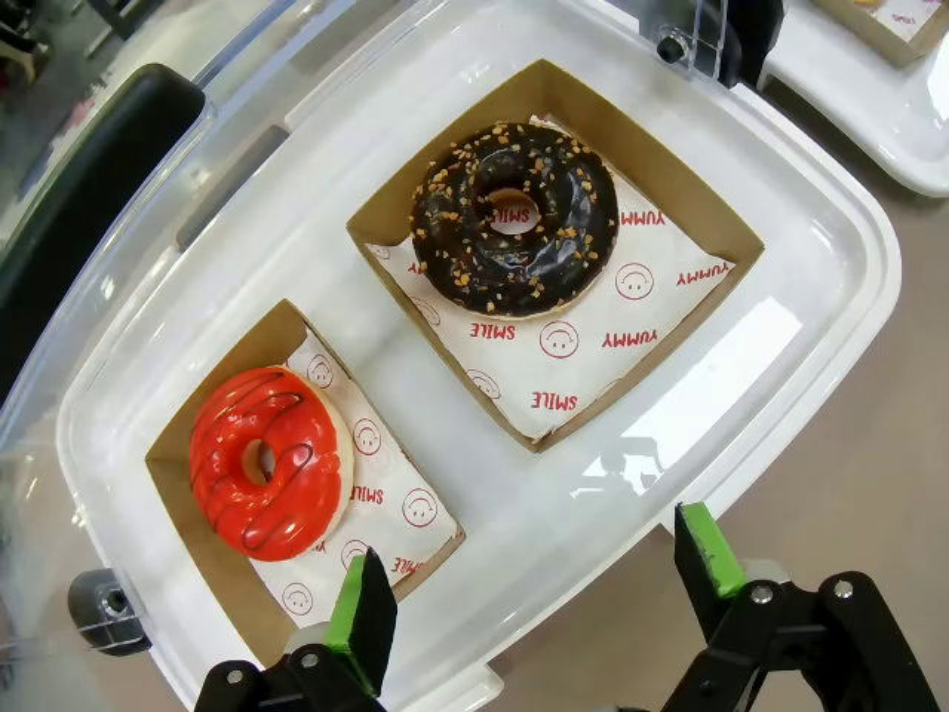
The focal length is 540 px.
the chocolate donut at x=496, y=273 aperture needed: 9.0 cm.
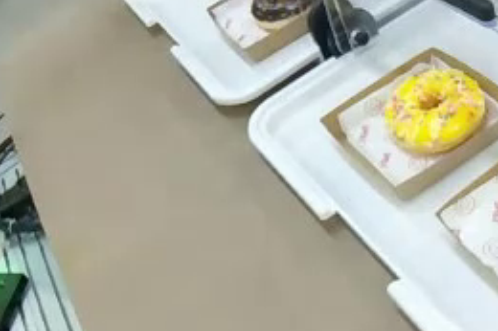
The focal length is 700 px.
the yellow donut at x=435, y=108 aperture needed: 9.0 cm.
